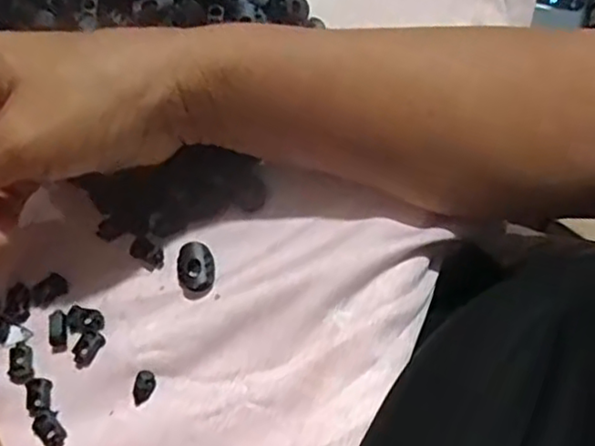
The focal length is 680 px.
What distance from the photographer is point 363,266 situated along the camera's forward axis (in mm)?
316

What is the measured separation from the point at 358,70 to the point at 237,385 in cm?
14.8

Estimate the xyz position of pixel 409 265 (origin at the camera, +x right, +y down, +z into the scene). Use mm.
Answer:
(54, 20, 322)

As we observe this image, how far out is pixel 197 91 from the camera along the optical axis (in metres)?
0.274

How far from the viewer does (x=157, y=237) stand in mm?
330

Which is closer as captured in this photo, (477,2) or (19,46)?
(19,46)

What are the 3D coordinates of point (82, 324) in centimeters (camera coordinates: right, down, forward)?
(-9.9, 4.7, 31.5)

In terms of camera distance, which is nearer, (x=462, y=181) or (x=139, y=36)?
(x=139, y=36)

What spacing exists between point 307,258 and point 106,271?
0.318 feet

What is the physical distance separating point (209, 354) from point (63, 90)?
0.426 feet

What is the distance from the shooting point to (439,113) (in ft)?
0.931

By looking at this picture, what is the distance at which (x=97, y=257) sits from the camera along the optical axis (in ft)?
1.082

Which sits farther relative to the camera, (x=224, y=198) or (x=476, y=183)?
(x=224, y=198)

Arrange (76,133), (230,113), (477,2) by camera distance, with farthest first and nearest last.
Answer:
1. (477,2)
2. (230,113)
3. (76,133)

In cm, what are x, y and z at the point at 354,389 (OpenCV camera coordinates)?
(2.6, 7.4, 30.2)

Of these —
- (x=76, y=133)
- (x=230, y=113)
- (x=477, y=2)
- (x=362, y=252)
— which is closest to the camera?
(x=76, y=133)

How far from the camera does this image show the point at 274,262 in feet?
1.044

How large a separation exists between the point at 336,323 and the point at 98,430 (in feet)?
0.378

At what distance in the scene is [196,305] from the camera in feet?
1.036

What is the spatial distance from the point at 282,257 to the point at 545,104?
0.440 ft

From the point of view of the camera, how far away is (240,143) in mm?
305

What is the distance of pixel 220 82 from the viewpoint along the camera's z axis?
0.274m

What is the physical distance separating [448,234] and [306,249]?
0.069 meters
